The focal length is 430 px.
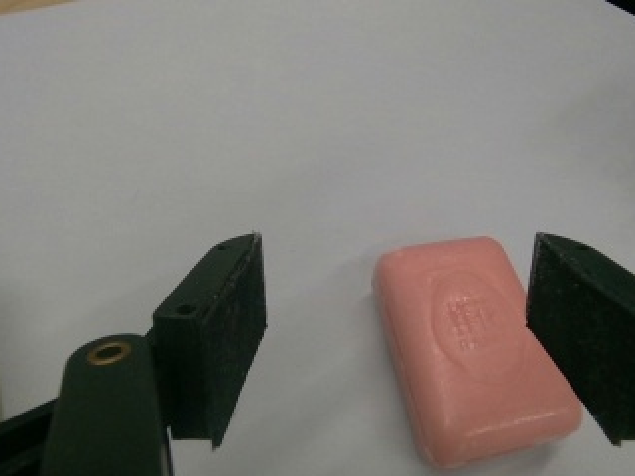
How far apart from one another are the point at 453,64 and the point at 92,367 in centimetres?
28.6

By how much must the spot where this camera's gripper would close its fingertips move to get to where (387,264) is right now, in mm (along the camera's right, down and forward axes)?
(8, 2, 47)

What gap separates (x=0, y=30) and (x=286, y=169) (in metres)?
0.217

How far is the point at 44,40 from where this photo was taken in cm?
28.3

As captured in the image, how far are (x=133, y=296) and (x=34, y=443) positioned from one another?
11.9 cm

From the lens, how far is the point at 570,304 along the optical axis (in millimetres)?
81

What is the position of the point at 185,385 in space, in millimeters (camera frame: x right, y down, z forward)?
(-21, 24, 71)

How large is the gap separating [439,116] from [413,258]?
12.9 centimetres

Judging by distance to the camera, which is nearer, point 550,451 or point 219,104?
point 550,451

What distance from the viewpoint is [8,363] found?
16.3 cm

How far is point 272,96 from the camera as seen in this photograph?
0.844 ft

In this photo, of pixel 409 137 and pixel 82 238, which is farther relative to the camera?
pixel 409 137

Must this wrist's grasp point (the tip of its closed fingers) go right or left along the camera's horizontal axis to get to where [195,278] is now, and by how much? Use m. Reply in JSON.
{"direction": "left", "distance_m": 0.041}

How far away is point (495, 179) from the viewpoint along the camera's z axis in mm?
223

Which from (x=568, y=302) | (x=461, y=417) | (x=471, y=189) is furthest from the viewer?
(x=471, y=189)

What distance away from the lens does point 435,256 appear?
159 mm

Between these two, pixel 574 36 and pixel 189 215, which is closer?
pixel 189 215

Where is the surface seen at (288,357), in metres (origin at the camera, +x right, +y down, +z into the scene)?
(-0.010, 0.045, 0.165)

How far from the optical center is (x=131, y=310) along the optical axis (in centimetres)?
17.6

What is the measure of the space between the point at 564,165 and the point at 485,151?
0.045 metres

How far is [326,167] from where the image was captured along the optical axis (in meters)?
0.224

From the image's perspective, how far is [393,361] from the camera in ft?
0.511

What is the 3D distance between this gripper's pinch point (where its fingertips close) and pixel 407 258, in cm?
4.9

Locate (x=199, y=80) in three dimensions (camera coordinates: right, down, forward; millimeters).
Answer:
(-70, -95, 264)

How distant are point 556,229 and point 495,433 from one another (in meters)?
0.120

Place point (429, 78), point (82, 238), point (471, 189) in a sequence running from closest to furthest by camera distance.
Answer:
point (82, 238) < point (471, 189) < point (429, 78)

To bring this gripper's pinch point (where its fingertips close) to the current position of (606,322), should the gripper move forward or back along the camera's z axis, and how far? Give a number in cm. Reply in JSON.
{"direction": "back", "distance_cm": 4.1}
